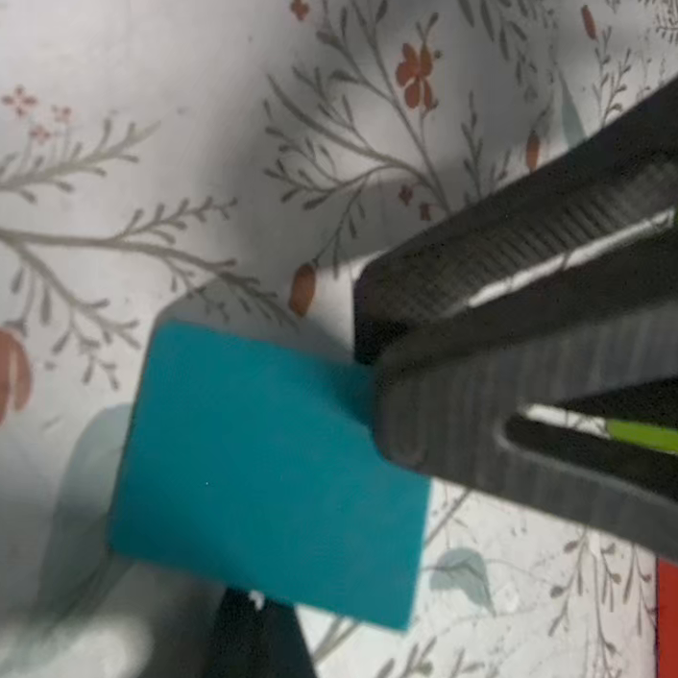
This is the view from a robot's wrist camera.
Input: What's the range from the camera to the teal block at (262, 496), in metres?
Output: 0.09 metres
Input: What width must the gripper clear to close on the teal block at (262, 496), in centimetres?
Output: 4 centimetres
